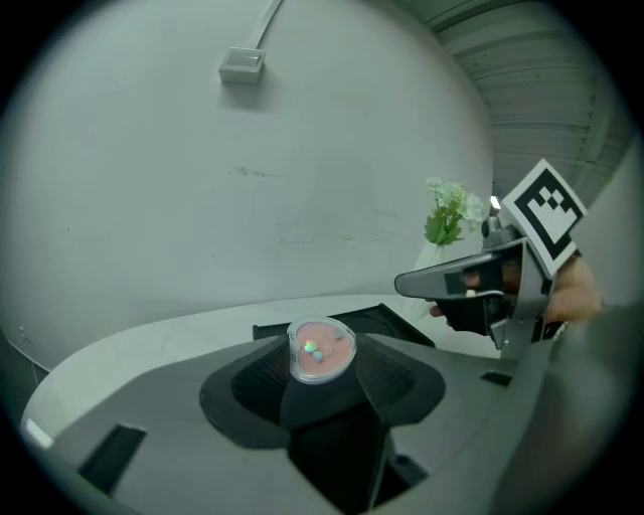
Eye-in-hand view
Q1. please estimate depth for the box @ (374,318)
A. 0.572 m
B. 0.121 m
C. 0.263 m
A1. C

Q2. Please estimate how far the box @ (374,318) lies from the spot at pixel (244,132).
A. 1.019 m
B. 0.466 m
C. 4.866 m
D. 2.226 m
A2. B

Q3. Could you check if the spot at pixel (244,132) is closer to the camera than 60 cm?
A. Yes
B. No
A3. A

